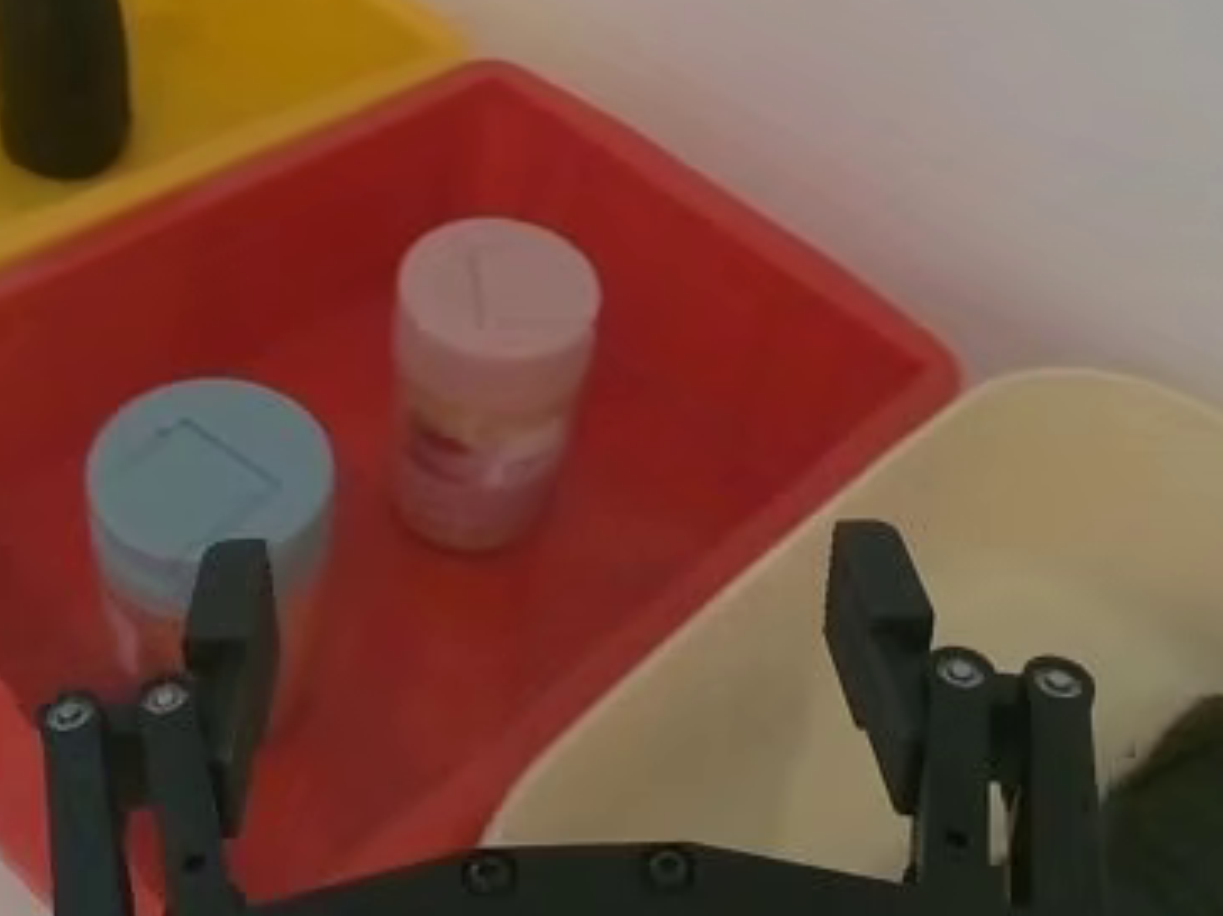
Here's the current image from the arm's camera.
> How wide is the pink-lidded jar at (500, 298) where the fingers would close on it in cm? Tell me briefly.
roughly 4.4 cm
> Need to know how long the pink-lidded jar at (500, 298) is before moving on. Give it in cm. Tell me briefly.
I'd say 9.0 cm.
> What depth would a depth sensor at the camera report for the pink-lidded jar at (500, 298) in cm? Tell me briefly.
Close to 32.1 cm.
